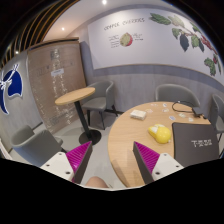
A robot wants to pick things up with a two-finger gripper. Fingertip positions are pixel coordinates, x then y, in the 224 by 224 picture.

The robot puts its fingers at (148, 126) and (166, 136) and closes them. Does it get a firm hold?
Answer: No

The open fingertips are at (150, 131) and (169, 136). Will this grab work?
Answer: No

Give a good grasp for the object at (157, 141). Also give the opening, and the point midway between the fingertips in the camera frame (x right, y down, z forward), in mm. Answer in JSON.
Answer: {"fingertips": [[152, 140], [171, 133]], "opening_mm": 82, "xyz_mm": [173, 87, 255]}

